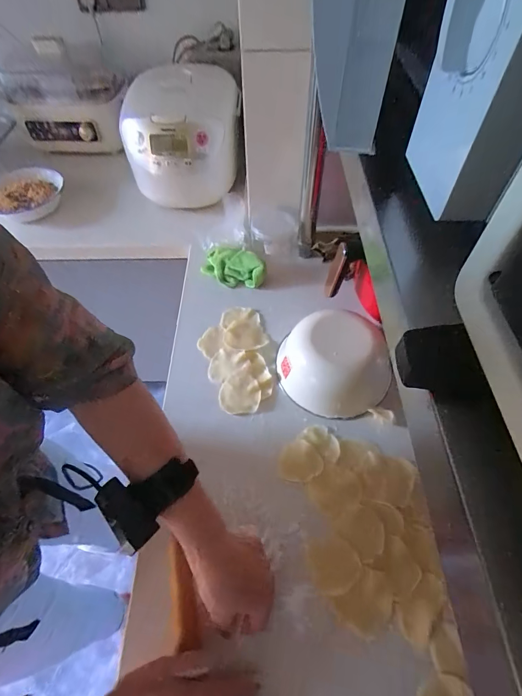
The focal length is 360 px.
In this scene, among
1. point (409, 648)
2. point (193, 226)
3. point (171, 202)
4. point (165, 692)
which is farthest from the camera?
point (193, 226)

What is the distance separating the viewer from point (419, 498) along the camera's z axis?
491mm

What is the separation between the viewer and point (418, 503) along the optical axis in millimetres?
488

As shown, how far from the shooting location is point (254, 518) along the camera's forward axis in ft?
1.631

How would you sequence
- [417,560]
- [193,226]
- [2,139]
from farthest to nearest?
1. [2,139]
2. [193,226]
3. [417,560]

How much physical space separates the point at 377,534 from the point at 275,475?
0.508 ft

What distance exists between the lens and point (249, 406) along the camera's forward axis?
0.583 m

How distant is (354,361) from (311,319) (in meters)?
0.099

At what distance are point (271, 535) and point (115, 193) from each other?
1053 millimetres

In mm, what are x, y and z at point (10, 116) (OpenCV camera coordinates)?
(-716, -661, 1022)

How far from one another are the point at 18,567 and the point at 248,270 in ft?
1.863

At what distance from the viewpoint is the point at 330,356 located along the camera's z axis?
21.94 inches

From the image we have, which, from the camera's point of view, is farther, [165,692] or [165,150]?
[165,150]

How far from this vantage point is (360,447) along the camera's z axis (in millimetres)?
540

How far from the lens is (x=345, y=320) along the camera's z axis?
56.8 cm

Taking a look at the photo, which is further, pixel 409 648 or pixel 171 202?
pixel 171 202

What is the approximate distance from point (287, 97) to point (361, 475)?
62.1 cm

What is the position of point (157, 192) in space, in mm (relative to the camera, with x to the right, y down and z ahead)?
(-244, -366, 842)

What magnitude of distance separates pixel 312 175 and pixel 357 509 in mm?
566

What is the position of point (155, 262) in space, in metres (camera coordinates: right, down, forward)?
(-0.263, -0.214, 0.893)

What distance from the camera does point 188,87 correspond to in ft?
2.831

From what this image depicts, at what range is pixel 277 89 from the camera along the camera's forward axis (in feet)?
1.946
